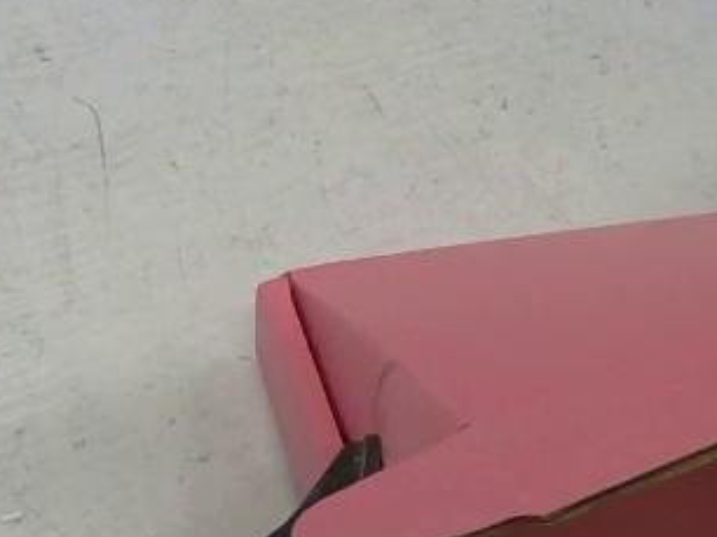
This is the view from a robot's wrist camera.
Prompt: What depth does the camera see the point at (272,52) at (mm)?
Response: Estimated at 243 millimeters.

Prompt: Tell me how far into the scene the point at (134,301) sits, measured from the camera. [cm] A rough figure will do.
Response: I'd estimate 20 centimeters.

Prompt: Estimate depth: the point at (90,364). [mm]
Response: Maybe 187 millimeters.

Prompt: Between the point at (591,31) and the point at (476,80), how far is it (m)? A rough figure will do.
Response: About 0.05 meters apart.

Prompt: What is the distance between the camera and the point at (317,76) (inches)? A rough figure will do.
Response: The camera is 10 inches from the point at (317,76).

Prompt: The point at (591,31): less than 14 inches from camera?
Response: Yes

